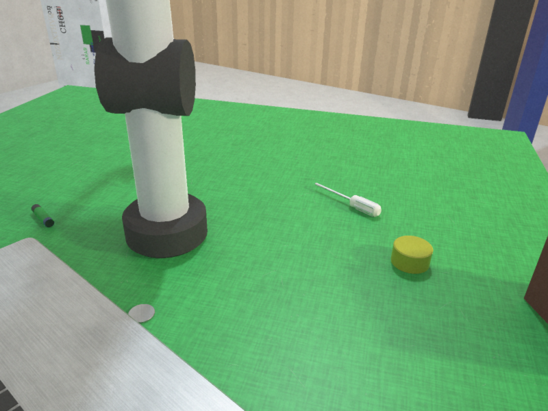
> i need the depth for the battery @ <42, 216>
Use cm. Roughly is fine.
The battery @ <42, 216> lies at roughly 52 centimeters from the camera.
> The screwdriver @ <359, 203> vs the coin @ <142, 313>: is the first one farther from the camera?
yep
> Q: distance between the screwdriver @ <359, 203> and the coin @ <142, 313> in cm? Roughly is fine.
The coin @ <142, 313> lies at a distance from the screwdriver @ <359, 203> of about 28 centimeters.
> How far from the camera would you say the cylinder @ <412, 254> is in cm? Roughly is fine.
From the viewpoint of this photo, the cylinder @ <412, 254> is 45 centimeters away.
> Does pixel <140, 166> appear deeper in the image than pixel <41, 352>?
yep
